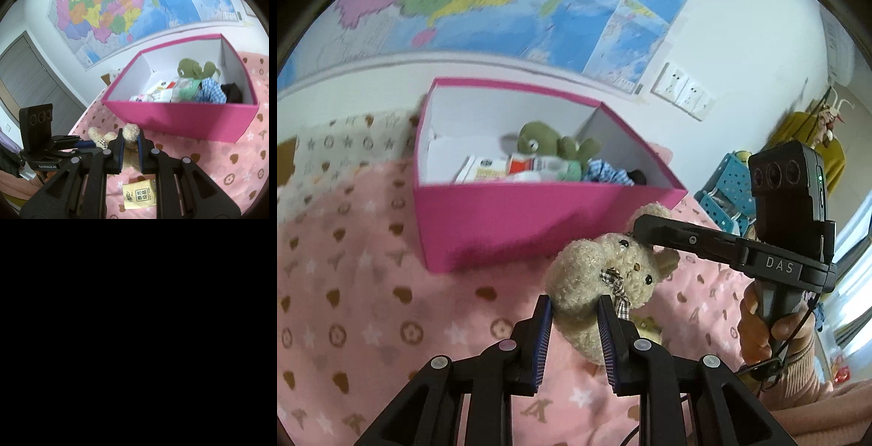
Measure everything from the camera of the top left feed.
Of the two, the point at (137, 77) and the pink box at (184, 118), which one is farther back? the point at (137, 77)
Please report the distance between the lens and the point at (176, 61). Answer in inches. 11.8 inches
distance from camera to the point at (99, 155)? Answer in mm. 69 millimetres
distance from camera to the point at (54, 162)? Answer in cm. 9.4 centimetres
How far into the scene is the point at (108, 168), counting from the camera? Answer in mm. 62 millimetres
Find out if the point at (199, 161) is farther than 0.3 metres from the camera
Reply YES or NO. NO
